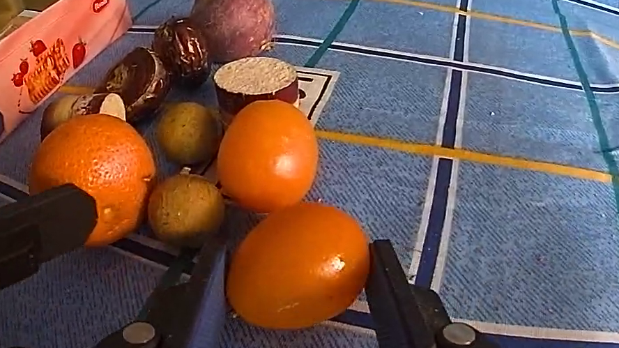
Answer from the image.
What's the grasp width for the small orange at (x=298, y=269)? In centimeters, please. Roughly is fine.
approx. 4 cm
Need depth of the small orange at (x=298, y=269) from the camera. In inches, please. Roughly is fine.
approx. 4 in
